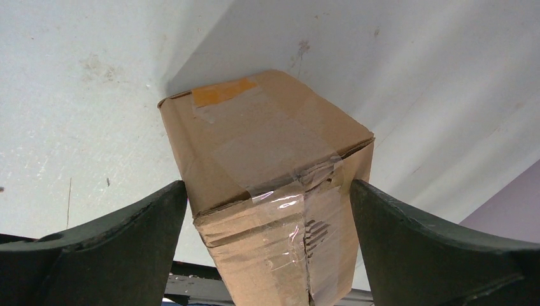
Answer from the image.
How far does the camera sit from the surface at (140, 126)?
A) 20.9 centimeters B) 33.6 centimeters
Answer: A
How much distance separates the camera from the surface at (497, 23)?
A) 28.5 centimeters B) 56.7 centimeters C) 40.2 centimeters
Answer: A
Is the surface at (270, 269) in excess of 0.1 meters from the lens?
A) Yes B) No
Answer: A
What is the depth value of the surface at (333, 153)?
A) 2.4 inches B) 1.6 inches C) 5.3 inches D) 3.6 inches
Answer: C
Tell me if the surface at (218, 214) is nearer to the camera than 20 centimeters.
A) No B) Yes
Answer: B
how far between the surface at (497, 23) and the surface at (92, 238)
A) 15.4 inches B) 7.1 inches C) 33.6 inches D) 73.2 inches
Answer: A
